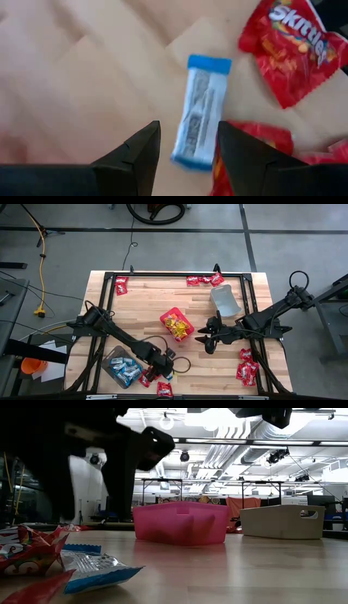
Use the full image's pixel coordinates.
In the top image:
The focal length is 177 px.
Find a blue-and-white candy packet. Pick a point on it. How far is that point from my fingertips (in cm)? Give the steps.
Where the fingertips would meet: pixel (191, 130), depth ≈ 11.0 cm
Blue-and-white candy packet: pixel (201, 116), depth ≈ 13.5 cm
Forward = object depth - fingertip depth = 13.5 - 11.0 = 2.5 cm
Right of the fingertips ≈ 1.0 cm
Down from the fingertips ≈ -0.6 cm
Straight-line distance = √(forward² + right² + down²) = √(2.5² + 1.0² + (-0.6)²) = 2.8 cm
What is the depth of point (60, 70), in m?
0.15
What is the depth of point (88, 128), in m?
0.15
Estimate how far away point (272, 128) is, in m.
0.13
